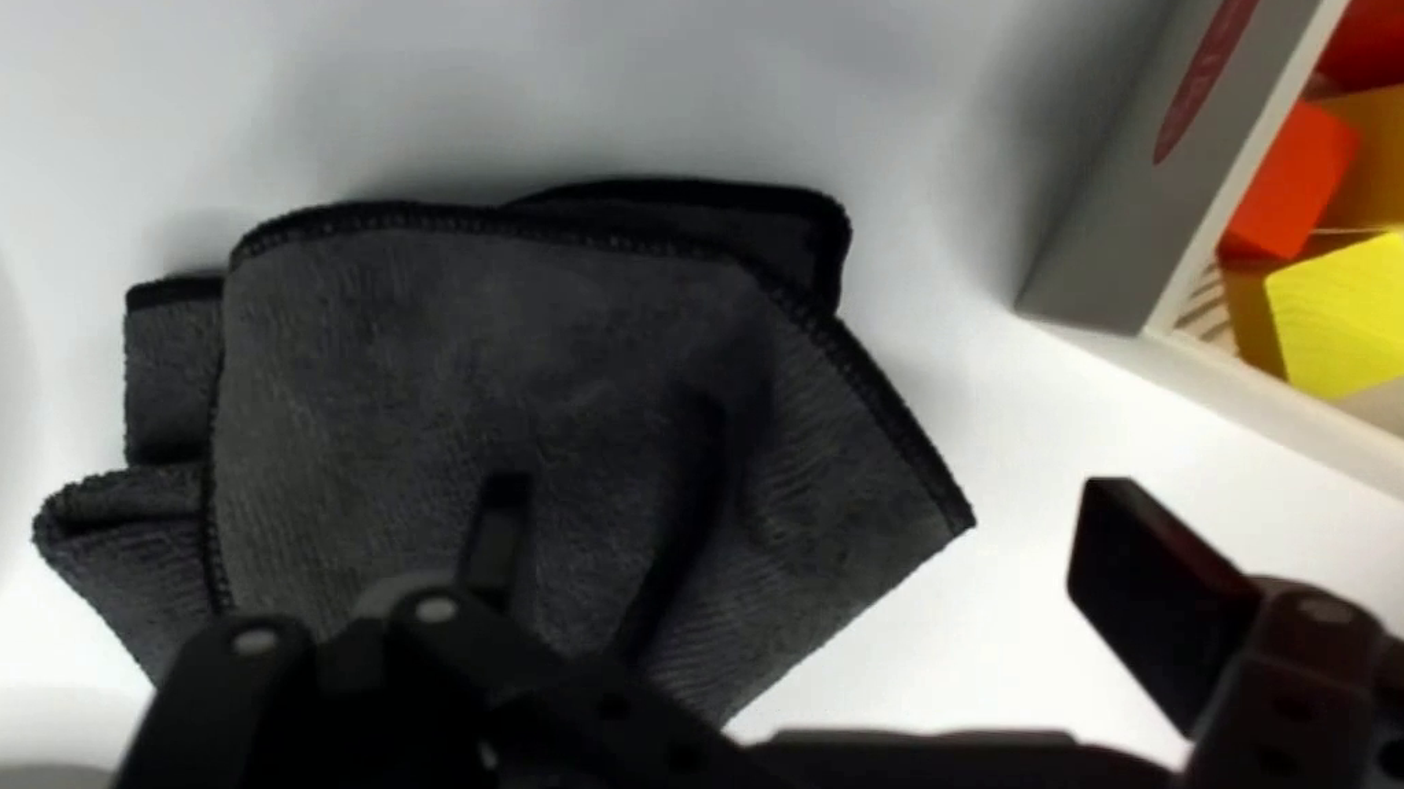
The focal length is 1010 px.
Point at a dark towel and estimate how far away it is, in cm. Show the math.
Location: (586, 338)
Edge pixels: (127, 402), (946, 472)
Span in the image = √((946 - 127)² + (472 - 402)²) = 822 px
Real span ≈ 18.1 cm
Depth = focal length × real span / span in the image = 1010 × 18.1 / 822 = 22.2 cm
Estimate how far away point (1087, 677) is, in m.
0.260
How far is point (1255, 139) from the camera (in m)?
0.177
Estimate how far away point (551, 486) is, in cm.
21.3
